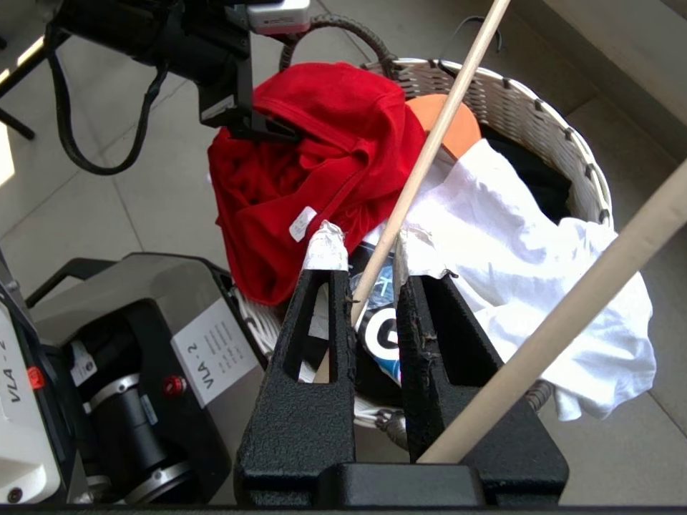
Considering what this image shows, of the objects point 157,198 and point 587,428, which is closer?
point 587,428

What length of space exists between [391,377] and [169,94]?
0.92 m

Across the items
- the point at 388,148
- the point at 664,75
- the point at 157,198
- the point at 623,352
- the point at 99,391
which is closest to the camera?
the point at 623,352

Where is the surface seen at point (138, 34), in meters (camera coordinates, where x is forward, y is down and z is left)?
(0.310, -0.150, 0.139)

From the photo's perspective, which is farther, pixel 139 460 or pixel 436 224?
pixel 139 460

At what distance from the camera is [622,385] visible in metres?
0.36

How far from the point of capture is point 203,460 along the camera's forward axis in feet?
1.80

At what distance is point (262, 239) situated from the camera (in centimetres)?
42.6

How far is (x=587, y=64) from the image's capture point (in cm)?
71.0

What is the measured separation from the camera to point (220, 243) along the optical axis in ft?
3.00

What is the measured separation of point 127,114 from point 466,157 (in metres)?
0.94

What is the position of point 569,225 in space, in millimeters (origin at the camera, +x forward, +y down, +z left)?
(371, -25, -177)

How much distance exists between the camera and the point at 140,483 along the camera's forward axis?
0.63m

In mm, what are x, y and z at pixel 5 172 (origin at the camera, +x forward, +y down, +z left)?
(1194, -223, 888)

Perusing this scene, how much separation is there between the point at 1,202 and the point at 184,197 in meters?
0.58

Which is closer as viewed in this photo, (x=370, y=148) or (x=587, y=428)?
(x=370, y=148)

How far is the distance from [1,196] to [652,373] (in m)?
1.41

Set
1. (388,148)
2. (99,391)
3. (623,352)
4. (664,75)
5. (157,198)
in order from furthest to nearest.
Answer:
1. (157,198)
2. (99,391)
3. (664,75)
4. (388,148)
5. (623,352)

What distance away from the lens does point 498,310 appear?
0.37 m

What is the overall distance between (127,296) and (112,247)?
0.42 meters

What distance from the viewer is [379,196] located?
1.323 ft

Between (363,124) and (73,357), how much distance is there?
58.5 centimetres

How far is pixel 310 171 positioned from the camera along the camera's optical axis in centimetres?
40.6
